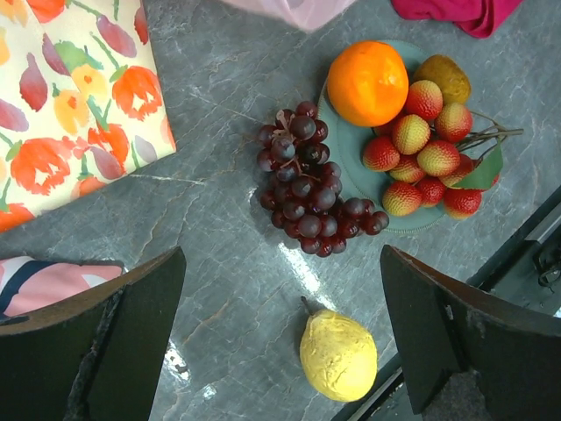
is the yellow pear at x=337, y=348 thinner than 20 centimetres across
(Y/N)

Y

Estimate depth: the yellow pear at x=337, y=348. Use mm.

316

